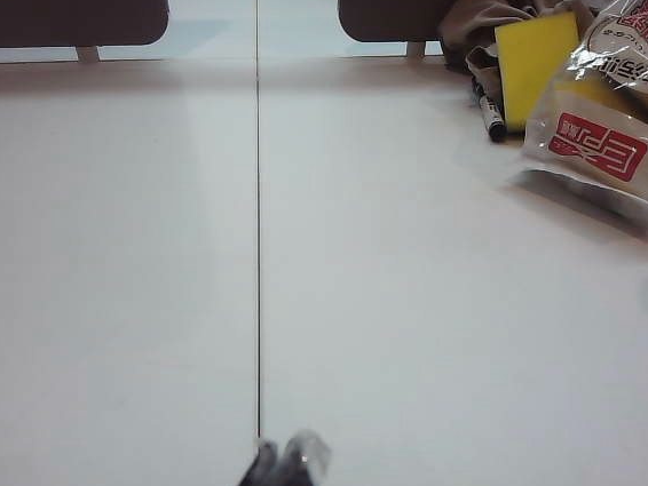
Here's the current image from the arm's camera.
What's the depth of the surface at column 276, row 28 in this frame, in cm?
Around 77.5 centimeters.
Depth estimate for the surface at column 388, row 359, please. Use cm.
Maybe 26.6 centimeters.
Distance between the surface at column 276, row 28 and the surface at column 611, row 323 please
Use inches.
It's about 25.5 inches.
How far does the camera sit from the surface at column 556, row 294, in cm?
Its depth is about 30.9 centimeters.
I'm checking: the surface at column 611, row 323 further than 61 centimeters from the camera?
no
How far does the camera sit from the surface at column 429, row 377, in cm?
About 25.7 centimeters.
